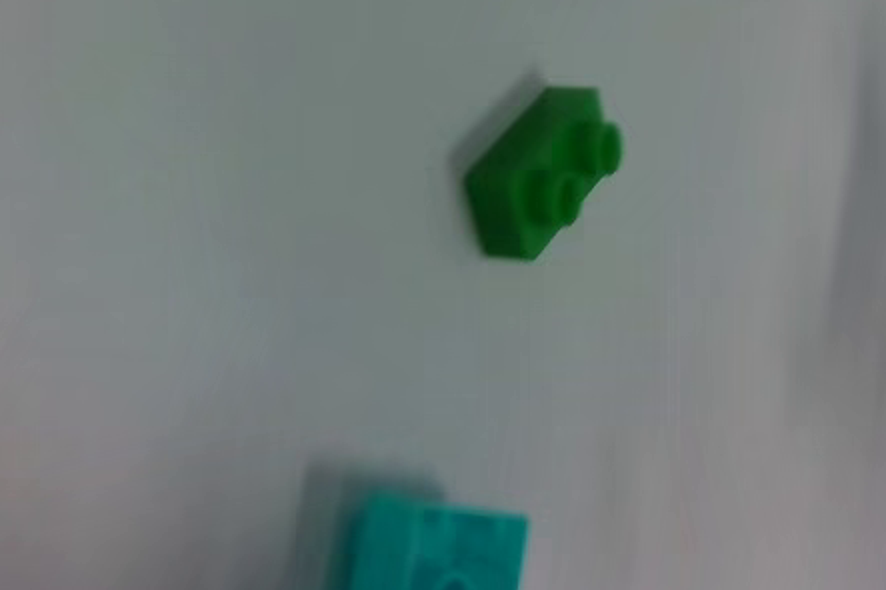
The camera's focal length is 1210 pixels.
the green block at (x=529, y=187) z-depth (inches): 7.7
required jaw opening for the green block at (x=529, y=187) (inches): 0.7
